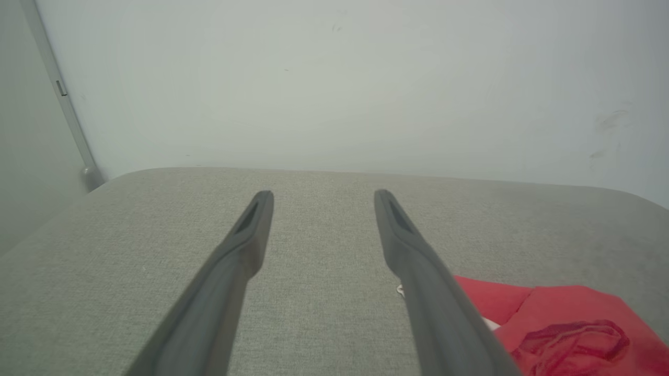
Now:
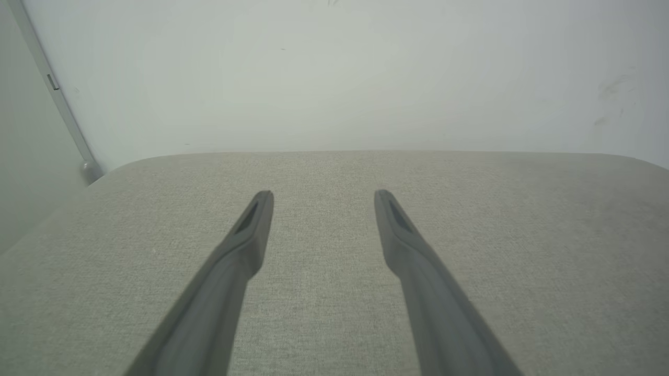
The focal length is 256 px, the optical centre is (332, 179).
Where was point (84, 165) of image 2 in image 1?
[85, 170]
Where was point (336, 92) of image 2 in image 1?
[337, 114]
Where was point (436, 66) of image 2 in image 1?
[435, 94]
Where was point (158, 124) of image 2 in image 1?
[160, 134]
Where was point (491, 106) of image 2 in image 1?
[488, 134]
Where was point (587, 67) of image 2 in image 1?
[584, 101]
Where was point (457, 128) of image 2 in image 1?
[454, 154]
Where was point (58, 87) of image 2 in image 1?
[66, 94]
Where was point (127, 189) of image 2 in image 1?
[123, 201]
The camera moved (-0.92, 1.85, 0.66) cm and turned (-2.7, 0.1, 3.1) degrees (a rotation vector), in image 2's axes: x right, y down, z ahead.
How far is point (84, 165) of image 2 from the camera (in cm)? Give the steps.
Match in image 1: (85, 170)
Lens distortion: too large to triangulate
Depth by eye ≈ 67.3 cm
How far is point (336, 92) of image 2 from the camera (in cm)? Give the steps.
Match in image 1: (337, 114)
Lens distortion: small
Without the rotation = (337, 114) rotated by (2.7, -0.1, -3.1) degrees = (333, 101)
Parallax in y = 101 - 92 = 9 px, too small to triangulate
Depth by eye ≈ 61.3 cm
